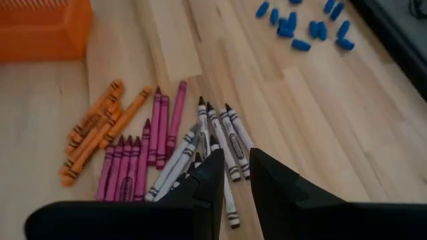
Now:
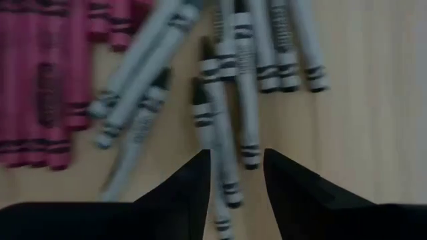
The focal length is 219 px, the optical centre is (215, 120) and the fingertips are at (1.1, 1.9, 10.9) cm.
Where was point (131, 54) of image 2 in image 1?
[165, 169]
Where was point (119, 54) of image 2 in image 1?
[160, 170]
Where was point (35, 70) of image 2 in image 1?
[123, 181]
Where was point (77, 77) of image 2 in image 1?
[140, 182]
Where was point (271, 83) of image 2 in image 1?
[236, 175]
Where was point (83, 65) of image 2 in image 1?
[143, 176]
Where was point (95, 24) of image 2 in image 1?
[150, 157]
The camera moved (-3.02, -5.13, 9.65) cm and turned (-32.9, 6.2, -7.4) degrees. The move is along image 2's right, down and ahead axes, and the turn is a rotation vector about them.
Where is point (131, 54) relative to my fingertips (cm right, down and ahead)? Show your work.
Same point in image 1: (165, 169)
Lens distortion: small
Corrected for the turn = (165, 169) rotated by (32.9, -6.2, 7.4) degrees = (138, 29)
Shift in y = 29 - 54 = -25 px
Pixels from centre = 29 - 120 = -91 px
Depth = (focal length * move down - pixels from centre * move ahead) / shift = (219 * (-5.13) - (-91) * 9.65) / (-25) = (-1123.47 - (-878.15)) / (-25) = -245.32 / (-25) = 9.8 cm
Right of the camera = (x - centre x) * depth / focal length = (131 - 215) * 9.8 / 219 = -3.8 cm
Down from the camera = (y - centre y) * depth / focal length = (54 - 120) * 9.8 / 219 = -3.0 cm
Offset = (right, down, depth) - fingertips = (-3.8, -3.0, 9.8) - (1.1, 1.9, 10.9) = (-4.9, -4.9, -1.1) cm
Between the fingers? no
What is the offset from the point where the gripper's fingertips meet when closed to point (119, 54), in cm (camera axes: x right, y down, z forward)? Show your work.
Same point in image 1: (160, 170)
Lens distortion: small
Corrected for the turn = (160, 170) rotated by (32.9, -6.2, 7.4) degrees = (132, 30)
Shift in y = 30 - 54 = -24 px
Pixels from centre = 30 - 120 = -90 px
Depth = (focal length * move down - pixels from centre * move ahead) / shift = (219 * (-5.13) - (-90) * 9.65) / (-24) = (-1123.47 - (-868.5)) / (-24) = -254.97 / (-24) = 10.6 cm
Right of the camera = (x - centre x) * depth / focal length = (119 - 215) * 10.6 / 219 = -4.6 cm
Down from the camera = (y - centre y) * depth / focal length = (54 - 120) * 10.6 / 219 = -3.2 cm
Offset = (right, down, depth) - fingertips = (-4.6, -3.2, 10.6) - (1.1, 1.9, 10.9) = (-5.7, -5.1, -0.3) cm
Between the fingers? no
